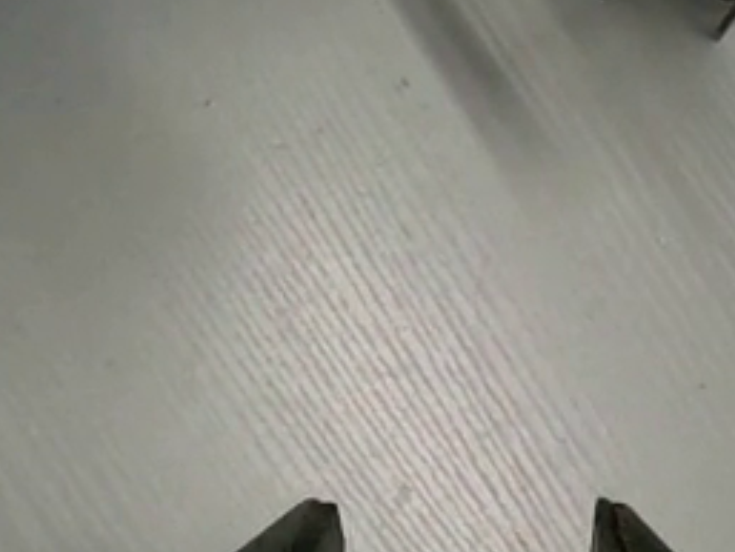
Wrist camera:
How far is pixel column 213, row 530 to pixel column 733, row 341 (centimetres)?
about 15.1cm
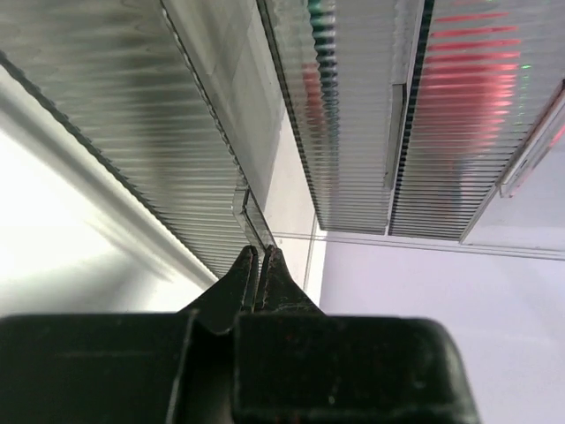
How far is pixel column 395, row 64 to pixel column 102, row 153 (centimetres)?
about 10.6cm
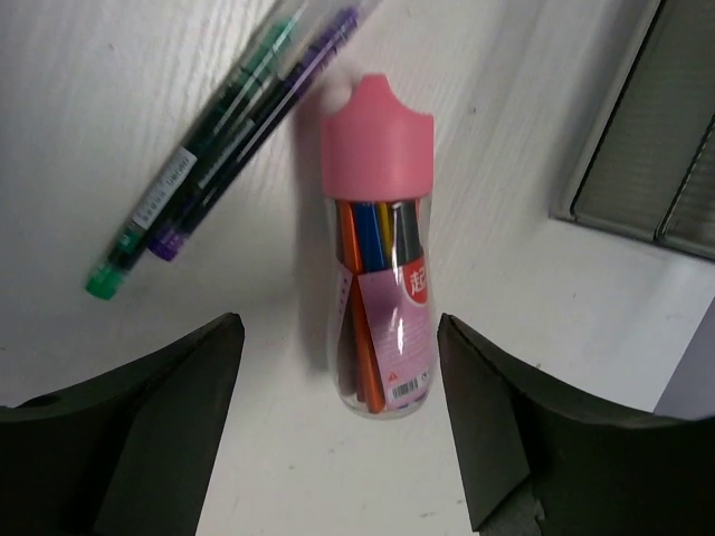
How far is pixel column 389, row 292 to pixel column 221, row 296 (centimetres)?
about 6.8cm
